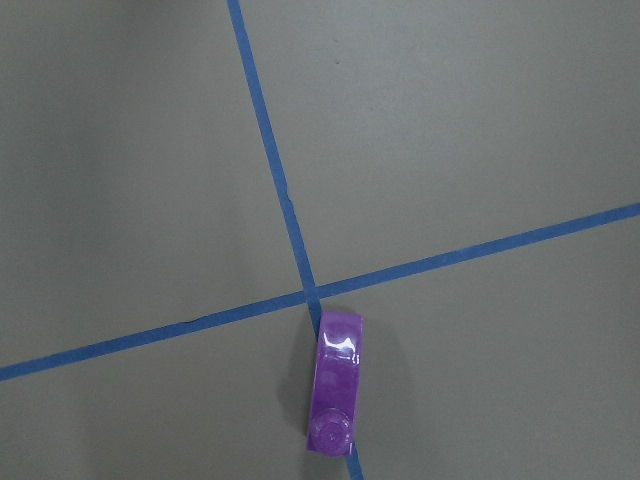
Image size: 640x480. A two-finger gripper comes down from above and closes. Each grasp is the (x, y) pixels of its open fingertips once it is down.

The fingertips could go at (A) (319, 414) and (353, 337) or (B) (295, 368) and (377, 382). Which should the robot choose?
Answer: B

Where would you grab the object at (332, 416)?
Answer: [[299, 373], [373, 382]]

